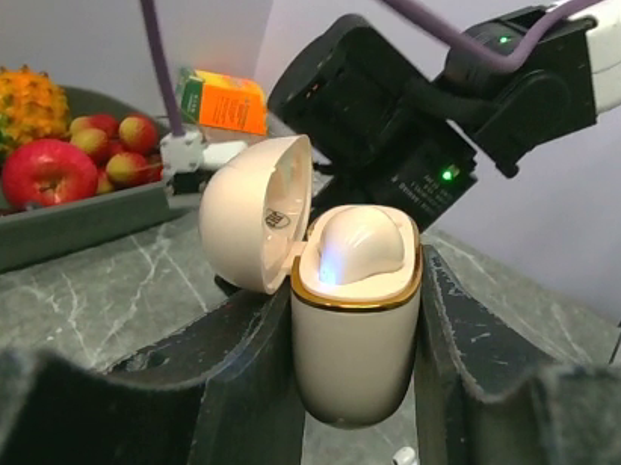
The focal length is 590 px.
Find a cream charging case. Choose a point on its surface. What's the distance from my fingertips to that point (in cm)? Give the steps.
Where the fingertips would meet: pixel (367, 255), depth ≈ 14.9 cm
Cream charging case: pixel (351, 340), depth ≈ 9.5 cm
Ahead = object depth − fingertip depth = 9.5 − 14.9 = -5.4 cm
Right of the fingertips ≈ 0.0 cm
Down from the fingertips ≈ 0.7 cm
Distance = √(ahead² + right² + down²) = √((-5.4)² + 0.0² + 0.7²) = 5.4 cm
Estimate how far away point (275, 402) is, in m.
0.093
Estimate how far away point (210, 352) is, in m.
0.080
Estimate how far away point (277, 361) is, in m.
0.093
